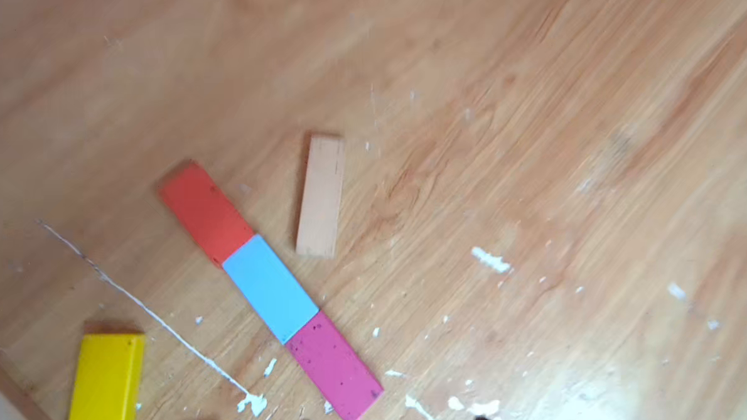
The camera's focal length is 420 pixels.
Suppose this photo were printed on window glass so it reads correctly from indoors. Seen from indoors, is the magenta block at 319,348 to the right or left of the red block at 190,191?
right
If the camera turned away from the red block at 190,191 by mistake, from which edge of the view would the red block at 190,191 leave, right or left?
left
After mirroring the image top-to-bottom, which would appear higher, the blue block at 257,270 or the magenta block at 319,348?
the magenta block
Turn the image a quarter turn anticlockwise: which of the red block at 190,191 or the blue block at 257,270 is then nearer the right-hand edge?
the blue block
